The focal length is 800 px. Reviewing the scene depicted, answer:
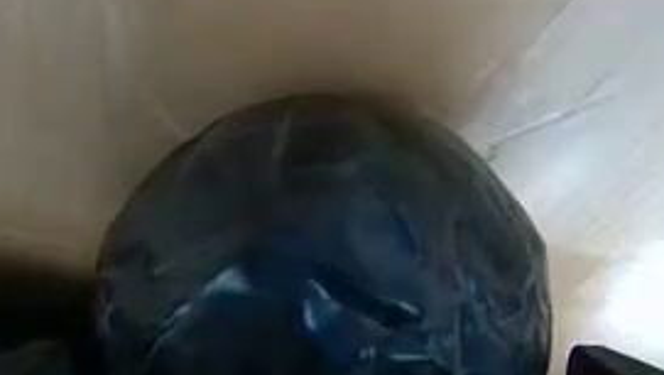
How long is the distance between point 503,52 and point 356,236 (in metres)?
0.04

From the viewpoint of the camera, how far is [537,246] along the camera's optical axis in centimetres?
10.8

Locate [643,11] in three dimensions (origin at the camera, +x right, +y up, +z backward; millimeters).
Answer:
(39, 22, -108)

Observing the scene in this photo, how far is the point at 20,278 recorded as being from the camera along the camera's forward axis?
146mm

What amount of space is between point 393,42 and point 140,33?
0.109 feet

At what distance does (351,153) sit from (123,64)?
35mm

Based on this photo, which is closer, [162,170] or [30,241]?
[162,170]

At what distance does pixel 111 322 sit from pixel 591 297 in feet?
0.34

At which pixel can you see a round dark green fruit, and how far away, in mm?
(322,256), 86 mm

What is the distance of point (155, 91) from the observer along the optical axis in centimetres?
11.1

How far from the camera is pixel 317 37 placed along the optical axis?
4.18 inches

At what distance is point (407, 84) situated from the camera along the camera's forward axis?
0.375 ft

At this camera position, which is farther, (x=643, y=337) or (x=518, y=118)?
(x=643, y=337)

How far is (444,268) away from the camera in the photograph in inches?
3.60

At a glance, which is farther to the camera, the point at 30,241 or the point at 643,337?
the point at 643,337

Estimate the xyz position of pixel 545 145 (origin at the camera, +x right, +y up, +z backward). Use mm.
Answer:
(32, 6, -127)

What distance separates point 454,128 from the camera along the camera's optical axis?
123 millimetres

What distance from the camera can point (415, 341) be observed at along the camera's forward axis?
0.284ft
